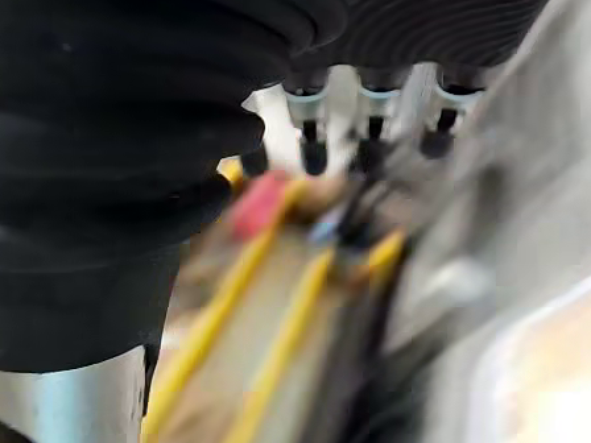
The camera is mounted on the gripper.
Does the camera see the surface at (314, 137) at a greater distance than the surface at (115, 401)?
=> Yes
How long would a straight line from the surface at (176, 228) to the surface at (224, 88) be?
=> 0.02 metres
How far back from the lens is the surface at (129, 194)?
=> 0.06 metres
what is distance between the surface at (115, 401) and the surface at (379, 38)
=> 0.08 metres
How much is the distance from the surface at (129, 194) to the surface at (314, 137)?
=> 0.09 metres
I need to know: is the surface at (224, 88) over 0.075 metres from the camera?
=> No
